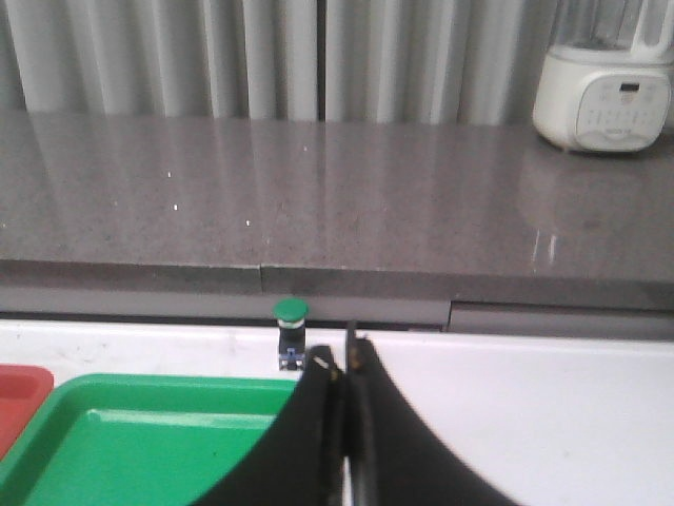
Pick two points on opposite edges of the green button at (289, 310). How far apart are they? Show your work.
Actual size ≈ 3.6 cm
Edge pixels: (274, 310), (308, 310)
Size in the image = 308 - 274 = 34 px
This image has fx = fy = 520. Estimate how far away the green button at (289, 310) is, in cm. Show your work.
Distance = focal length · actual size / size in the image = 520 · 3.6 / 34 = 55.1 cm
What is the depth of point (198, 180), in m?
0.824
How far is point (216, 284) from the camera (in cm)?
61.1
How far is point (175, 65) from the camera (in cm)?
113.7
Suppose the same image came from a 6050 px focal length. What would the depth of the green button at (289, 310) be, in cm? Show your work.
Distance = focal length · actual size / size in the image = 6050 · 3.6 / 34 = 640.6 cm
